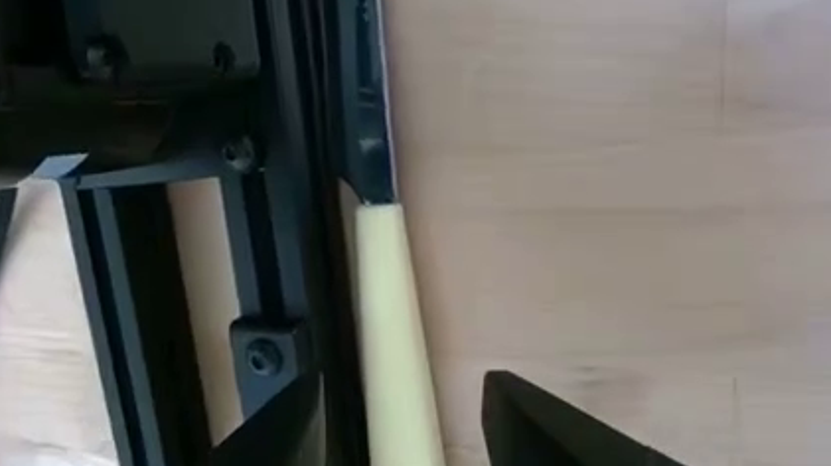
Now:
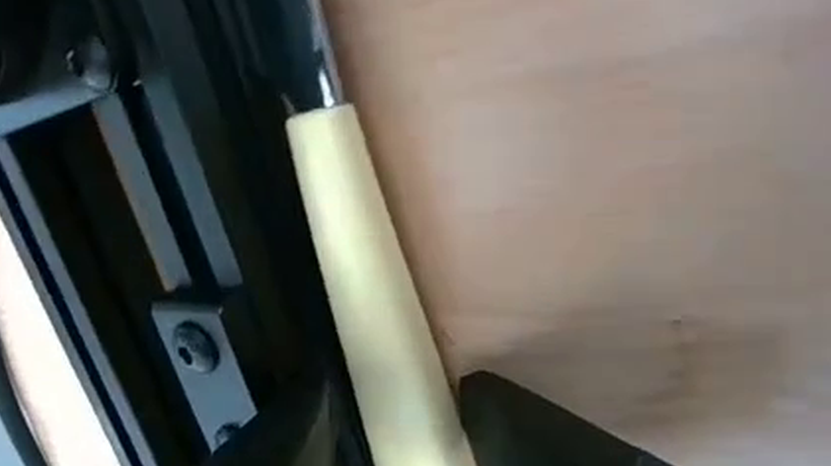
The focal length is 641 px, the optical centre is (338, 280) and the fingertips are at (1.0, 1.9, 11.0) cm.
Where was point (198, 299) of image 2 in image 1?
[275, 323]
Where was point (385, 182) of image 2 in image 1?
[415, 259]
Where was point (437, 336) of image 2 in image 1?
[435, 375]
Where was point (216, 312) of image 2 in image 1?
[289, 334]
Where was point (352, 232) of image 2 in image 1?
[388, 294]
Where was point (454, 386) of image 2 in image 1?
[442, 411]
